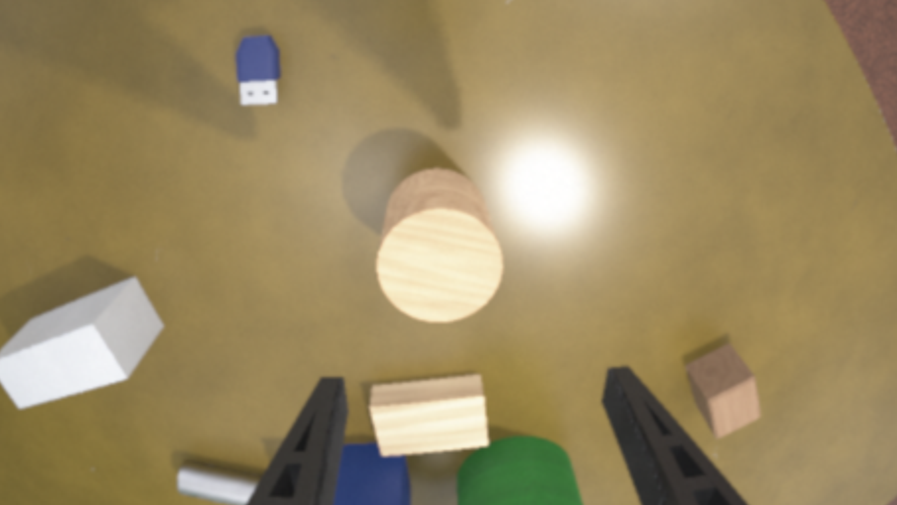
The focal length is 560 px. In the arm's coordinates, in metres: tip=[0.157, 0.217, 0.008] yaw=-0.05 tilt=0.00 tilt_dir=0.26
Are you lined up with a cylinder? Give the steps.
Cylinder: pixel (438, 247)
Where the gripper would land: (460, 265)
Gap right in the image ≈ -0.007 m
Gap up in the image ≈ 0.007 m
Image right, in the arm's axes = (cos(yaw), sin(yaw)) = (cos(-0.05), sin(-0.05)) = (0.999, -0.050)
Image up, in the arm's axes = (-sin(yaw), cos(yaw)) = (0.050, 0.999)
Move = gap right · image right + gap up · image up = -0.007 · (0.999, -0.050) + 0.007 · (0.050, 0.999) = (-0.007, 0.007) m
Goal = tip + move = (0.157, 0.217) + (-0.007, 0.007) = (0.150, 0.224) m
Distance to move = √((-0.007)² + 0.007²) = 0.010 m
Lined up (within 0.02 m)? 0.010 < 0.02, so yes
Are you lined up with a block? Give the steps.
Block: pixel (428, 415)
Where the gripper would land: (460, 265)
Gap right in the image ≈ -0.012 m
Gap up in the image ≈ -0.093 m
Image right, in the arm's axes = (cos(yaw), sin(yaw)) = (cos(-0.05), sin(-0.05)) = (0.999, -0.050)
Image up, in the arm's axes = (-sin(yaw), cos(yaw)) = (0.050, 0.999)
Move = gap right · image right + gap up · image up = -0.012 · (0.999, -0.050) + (-0.093) · (0.050, 0.999) = (-0.017, -0.092) m
Goal = tip + move = (0.157, 0.217) + (-0.017, -0.092) = (0.140, 0.125) m
Distance to move = √((-0.017)² + (-0.092)²) = 0.094 m
Lined up (within 0.02 m)? 0.094 ≥ 0.02, so no
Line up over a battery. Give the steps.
Battery: pixel (215, 482)
Where the gripper would land: (460, 265)
Gap right in the image ≈ -0.132 m
Gap up in the image ≈ -0.145 m
Image right, in the arm's axes = (cos(yaw), sin(yaw)) = (cos(-0.05), sin(-0.05)) = (0.999, -0.050)
Image up, in the arm's axes = (-sin(yaw), cos(yaw)) = (0.050, 0.999)
Move = gap right · image right + gap up · image up = -0.132 · (0.999, -0.050) + (-0.145) · (0.050, 0.999) = (-0.139, -0.138) m
Goal = tip + move = (0.157, 0.217) + (-0.139, -0.138) = (0.018, 0.079) m
Distance to move = √((-0.139)² + (-0.138)²) = 0.196 m
Already lined up (within 0.02 m)? 0.196 ≥ 0.02, so no
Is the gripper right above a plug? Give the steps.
Plug: pixel (259, 70)
Where the gripper would land: (460, 265)
Gap right in the image ≈ -0.072 m
Gap up in the image ≈ 0.064 m
Image right, in the arm's axes = (cos(yaw), sin(yaw)) = (cos(-0.05), sin(-0.05)) = (0.999, -0.050)
Image up, in the arm's axes = (-sin(yaw), cos(yaw)) = (0.050, 0.999)
Move = gap right · image right + gap up · image up = -0.072 · (0.999, -0.050) + 0.064 · (0.050, 0.999) = (-0.069, 0.068) m
Goal = tip + move = (0.157, 0.217) + (-0.069, 0.068) = (0.088, 0.285) m
Distance to move = √((-0.069)² + 0.068²) = 0.097 m
Lined up (within 0.02 m)? 0.097 ≥ 0.02, so no
